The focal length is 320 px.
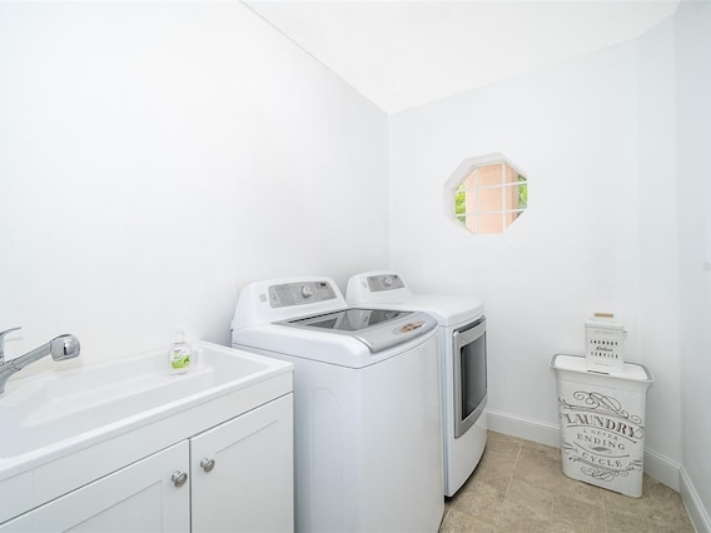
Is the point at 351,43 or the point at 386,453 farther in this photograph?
the point at 351,43

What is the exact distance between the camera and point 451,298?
83.5 inches

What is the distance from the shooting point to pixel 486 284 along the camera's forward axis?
2.46 m

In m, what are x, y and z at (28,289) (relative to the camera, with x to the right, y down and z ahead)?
(-1.03, 0.07, 0.99)

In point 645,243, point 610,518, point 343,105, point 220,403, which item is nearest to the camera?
point 220,403

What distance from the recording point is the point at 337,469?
1113mm

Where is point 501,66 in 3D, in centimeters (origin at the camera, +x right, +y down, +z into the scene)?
(99, -136, 223)

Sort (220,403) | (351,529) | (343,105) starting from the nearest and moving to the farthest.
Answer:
(220,403) < (351,529) < (343,105)

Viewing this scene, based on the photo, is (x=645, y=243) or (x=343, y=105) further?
(x=343, y=105)

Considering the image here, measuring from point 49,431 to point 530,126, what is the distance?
2.90 m

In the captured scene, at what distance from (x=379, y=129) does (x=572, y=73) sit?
4.51ft

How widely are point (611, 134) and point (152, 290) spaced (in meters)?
2.69

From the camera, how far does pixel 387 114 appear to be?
2.90 m

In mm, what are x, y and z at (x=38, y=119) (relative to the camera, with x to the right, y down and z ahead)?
(-1017, -471, 1009)

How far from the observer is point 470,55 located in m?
2.10

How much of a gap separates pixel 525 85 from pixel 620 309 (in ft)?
5.33

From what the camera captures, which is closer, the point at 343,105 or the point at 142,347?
the point at 142,347

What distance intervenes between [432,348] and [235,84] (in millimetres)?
1609

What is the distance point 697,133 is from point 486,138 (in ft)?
3.69

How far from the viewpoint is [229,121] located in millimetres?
1591

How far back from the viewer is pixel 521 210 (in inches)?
92.2

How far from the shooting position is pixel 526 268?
232cm

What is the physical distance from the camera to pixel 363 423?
106cm
